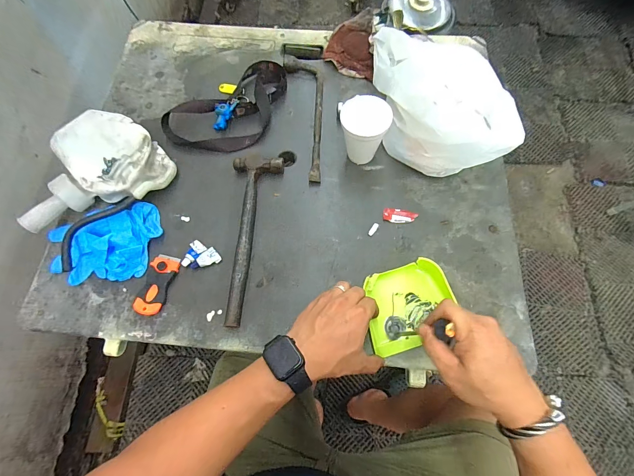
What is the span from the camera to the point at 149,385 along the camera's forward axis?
0.983m

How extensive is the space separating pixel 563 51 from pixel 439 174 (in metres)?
1.663

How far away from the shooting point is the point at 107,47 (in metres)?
1.074

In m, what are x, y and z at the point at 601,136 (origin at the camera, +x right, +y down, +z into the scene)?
(1.222, -0.434, 1.330)

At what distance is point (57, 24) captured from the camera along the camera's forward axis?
90.0 cm

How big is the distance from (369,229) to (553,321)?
3.116 ft

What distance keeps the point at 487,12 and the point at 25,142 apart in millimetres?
2137

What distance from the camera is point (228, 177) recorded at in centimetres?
54.3

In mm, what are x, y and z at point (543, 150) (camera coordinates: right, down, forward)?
(963, -373, 1311)

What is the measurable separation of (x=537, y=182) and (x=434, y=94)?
1.140 meters

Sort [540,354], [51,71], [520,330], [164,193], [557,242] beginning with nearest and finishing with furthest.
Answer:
[520,330], [164,193], [51,71], [540,354], [557,242]

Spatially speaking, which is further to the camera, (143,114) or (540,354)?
(540,354)

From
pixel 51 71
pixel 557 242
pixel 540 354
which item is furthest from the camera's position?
pixel 557 242

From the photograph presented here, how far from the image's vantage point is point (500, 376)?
0.982ft

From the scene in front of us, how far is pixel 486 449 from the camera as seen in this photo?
0.483 m

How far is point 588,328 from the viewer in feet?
3.416

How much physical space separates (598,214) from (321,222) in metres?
1.297

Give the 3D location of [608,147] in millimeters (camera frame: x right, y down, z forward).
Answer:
(1234, -384, 1312)

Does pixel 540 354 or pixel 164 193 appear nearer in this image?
pixel 164 193

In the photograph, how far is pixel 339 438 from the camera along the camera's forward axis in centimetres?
92.9

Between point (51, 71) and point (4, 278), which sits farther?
point (51, 71)

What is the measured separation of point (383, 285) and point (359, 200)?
0.507ft

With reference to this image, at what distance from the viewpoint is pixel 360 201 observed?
0.522 meters
